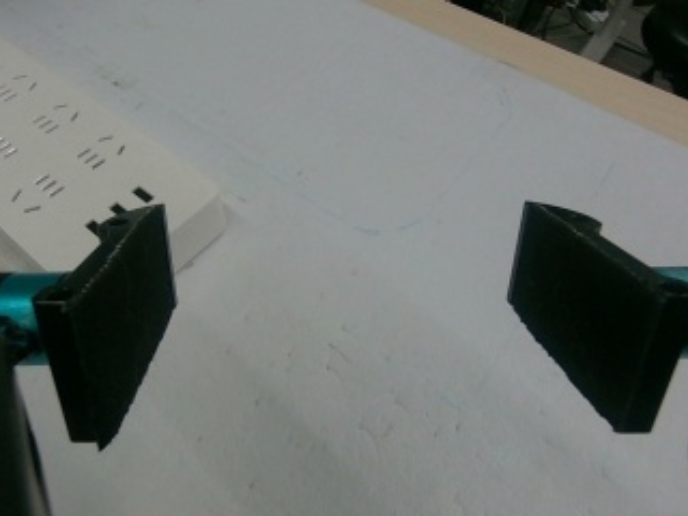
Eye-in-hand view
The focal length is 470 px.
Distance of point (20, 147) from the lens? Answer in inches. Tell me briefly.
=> Along the camera's viewing axis, point (20, 147) is 9.2 inches out.
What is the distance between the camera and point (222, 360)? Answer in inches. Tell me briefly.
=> In camera coordinates, point (222, 360) has a depth of 8.1 inches.
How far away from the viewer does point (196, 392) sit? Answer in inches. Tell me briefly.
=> From the viewpoint of this photo, point (196, 392) is 7.8 inches away.
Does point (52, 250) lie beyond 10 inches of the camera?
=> No
